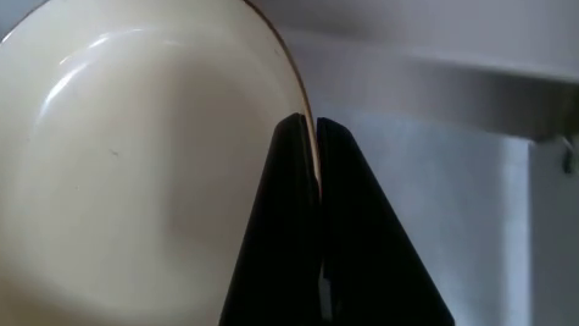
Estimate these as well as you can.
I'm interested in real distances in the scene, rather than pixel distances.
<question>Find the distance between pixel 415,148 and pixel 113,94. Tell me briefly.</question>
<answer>The Euclidean distance from pixel 415,148 to pixel 113,94 measures 58.2 centimetres.</answer>
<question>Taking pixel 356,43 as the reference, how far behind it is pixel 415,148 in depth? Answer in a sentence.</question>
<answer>Relative to the camera, pixel 415,148 is deeper than pixel 356,43 by 37.7 centimetres.</answer>
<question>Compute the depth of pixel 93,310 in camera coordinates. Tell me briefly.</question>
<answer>The camera depth at pixel 93,310 is 15.4 centimetres.</answer>
